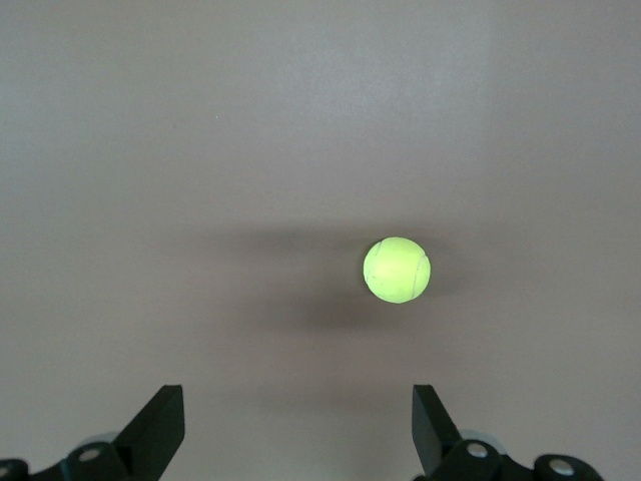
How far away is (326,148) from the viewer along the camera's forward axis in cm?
39.7

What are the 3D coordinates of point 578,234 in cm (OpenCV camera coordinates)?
(26.7, -1.0, 40.3)

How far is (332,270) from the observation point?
1.405 ft

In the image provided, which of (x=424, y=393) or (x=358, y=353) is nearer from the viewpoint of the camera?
(x=424, y=393)

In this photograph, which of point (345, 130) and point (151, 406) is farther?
point (345, 130)

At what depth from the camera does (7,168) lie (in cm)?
42.2

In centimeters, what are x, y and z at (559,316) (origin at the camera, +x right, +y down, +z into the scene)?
(26.0, 7.9, 42.5)

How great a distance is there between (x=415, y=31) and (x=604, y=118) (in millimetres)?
203

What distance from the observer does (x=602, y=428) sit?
0.454 m

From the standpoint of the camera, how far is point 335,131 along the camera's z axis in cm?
39.3

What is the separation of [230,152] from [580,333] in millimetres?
430

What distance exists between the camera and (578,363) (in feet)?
1.433

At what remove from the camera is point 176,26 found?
1.239 ft

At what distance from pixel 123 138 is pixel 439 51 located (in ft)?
1.090

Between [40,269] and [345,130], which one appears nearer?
[345,130]

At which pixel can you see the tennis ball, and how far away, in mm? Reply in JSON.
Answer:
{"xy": [397, 270], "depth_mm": 371}

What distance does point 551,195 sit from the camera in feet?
1.295

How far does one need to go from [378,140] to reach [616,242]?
0.890ft
